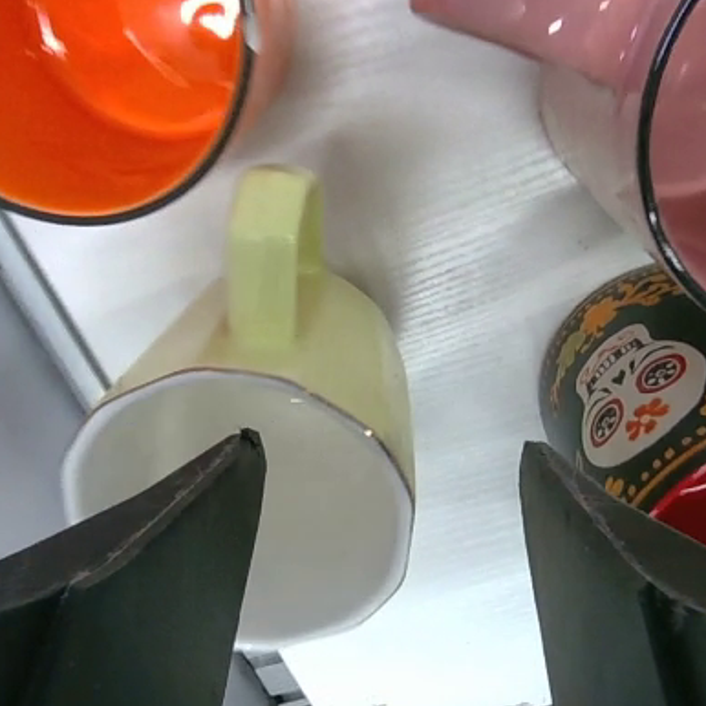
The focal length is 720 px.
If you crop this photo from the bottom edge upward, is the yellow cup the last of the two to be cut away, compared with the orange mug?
no
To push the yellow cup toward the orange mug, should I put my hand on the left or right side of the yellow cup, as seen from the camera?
right
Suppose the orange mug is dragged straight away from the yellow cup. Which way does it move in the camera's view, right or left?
left
